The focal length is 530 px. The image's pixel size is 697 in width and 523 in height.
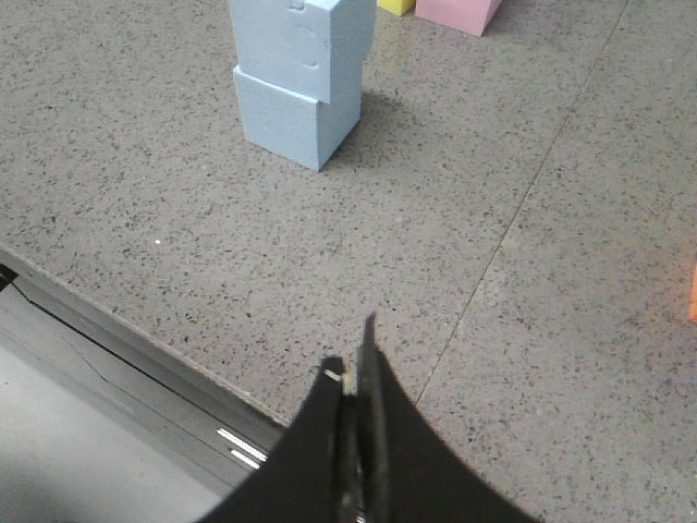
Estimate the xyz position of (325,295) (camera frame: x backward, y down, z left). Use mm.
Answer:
(-307, 27, 12)

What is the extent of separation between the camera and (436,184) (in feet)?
1.17

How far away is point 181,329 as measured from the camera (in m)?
0.29

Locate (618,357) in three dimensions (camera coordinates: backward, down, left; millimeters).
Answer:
(-293, 59, -148)

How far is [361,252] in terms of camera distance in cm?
32.4

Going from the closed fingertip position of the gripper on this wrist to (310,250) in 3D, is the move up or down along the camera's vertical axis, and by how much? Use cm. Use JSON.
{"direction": "up", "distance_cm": 3.1}

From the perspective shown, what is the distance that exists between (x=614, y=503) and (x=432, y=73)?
0.31 metres

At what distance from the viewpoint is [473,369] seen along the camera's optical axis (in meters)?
0.29

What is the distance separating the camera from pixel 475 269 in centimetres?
32.0

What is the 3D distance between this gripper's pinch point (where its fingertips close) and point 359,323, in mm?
182

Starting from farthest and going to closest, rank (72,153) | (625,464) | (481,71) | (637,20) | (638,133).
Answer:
(637,20) → (481,71) → (638,133) → (72,153) → (625,464)

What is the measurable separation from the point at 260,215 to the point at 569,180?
0.21 m

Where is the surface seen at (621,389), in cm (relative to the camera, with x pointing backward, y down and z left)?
(-28.3, 7.3, -14.4)

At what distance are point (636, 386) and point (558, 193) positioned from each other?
13.1cm

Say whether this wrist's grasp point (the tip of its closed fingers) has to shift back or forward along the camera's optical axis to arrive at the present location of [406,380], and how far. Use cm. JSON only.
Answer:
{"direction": "forward", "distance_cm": 16.4}

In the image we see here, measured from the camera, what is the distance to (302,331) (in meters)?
0.29

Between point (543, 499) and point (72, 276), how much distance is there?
0.897ft

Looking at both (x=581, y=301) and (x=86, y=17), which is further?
(x=86, y=17)

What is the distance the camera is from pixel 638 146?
1.259ft

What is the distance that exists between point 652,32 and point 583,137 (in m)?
0.16

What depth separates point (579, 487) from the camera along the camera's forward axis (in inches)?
10.05

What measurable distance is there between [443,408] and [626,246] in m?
0.16

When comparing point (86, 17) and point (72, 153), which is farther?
point (86, 17)

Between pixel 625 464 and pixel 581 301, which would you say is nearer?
pixel 625 464

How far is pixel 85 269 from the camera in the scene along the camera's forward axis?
31.0 centimetres

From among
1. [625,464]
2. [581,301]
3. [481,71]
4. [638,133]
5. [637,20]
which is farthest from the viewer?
[637,20]

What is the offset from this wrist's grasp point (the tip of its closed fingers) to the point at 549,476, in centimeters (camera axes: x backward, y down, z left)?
(-14.1, 7.6, -9.4)
